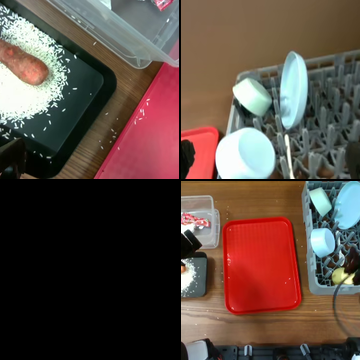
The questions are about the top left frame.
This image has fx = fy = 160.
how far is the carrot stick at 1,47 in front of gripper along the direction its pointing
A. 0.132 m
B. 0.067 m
A. 0.132 m
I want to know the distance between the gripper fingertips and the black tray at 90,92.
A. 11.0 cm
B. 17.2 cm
B. 17.2 cm
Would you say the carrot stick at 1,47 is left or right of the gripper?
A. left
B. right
A. left
